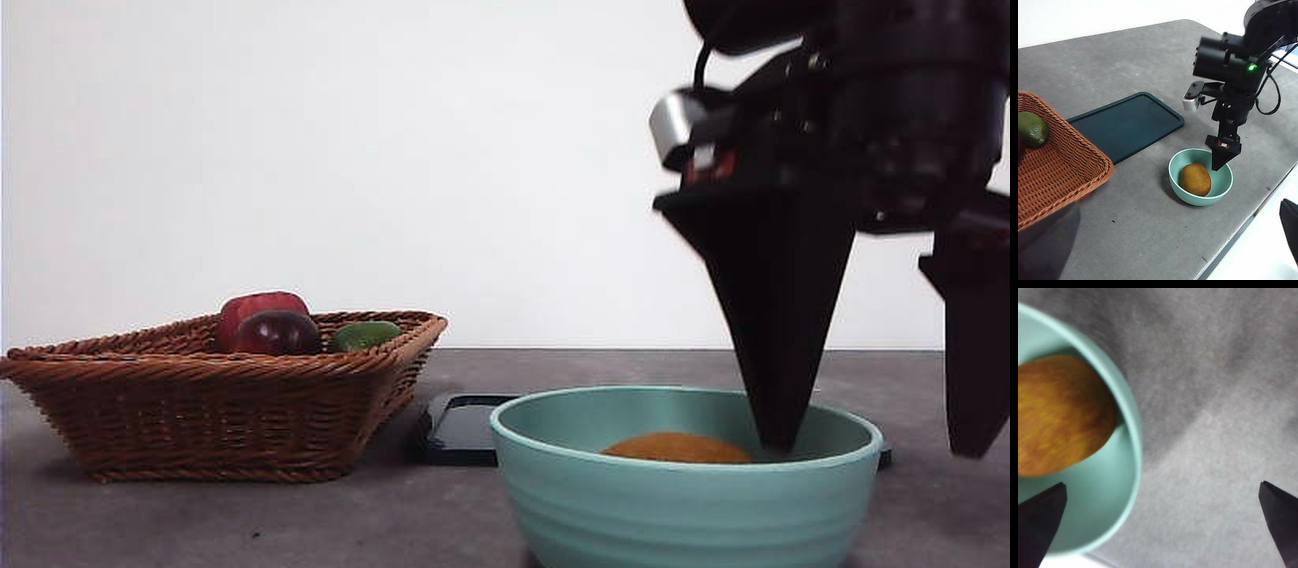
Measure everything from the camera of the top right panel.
Query: the orange-brown fruit at column 1195, row 179, width
[centimeters] Round it. Spell it out.
Result: six centimetres
Query: Measure the width of the green fruit at column 1028, row 128 from the image. [centimeters] Round it. Spell it out.
Result: five centimetres
Query: Need depth of the plate at column 1125, row 124 from the camera. [centimeters] Round it. Spell it out.
Result: sixty-two centimetres
Query: how long is the green fruit at column 1028, row 128
[centimeters] Round it. Spell it out.
Result: seven centimetres
Query: What's the distance to the mint-green bowl at column 1194, row 202 from the camera position, in centimeters? Round it. Spell it out.
Result: forty-seven centimetres
